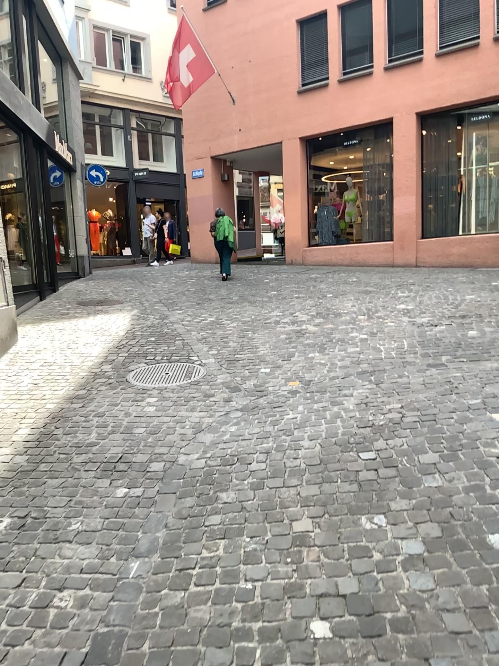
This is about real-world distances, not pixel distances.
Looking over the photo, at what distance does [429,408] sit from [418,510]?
1218mm

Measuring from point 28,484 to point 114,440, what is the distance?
65cm

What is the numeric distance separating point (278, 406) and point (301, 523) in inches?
60.8

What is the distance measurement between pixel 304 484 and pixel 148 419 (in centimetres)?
150

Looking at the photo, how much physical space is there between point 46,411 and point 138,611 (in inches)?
94.3

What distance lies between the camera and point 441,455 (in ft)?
9.70

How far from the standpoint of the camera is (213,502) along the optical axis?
282 centimetres

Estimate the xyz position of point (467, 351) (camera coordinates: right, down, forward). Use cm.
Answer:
(187, 22, 472)

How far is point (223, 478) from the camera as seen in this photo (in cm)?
305

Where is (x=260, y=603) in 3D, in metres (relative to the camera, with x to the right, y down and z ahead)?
(0.04, 1.04, 2.07)

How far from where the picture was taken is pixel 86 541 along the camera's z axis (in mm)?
2570

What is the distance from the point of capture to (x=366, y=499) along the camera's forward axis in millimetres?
2650

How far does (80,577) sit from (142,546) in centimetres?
30

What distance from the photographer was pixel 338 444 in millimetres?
3273

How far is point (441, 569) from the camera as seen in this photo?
211 centimetres

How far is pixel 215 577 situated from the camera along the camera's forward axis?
2.24 metres

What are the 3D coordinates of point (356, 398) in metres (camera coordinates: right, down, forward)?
(0.78, 0.52, 4.00)

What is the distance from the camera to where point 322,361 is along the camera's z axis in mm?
4992
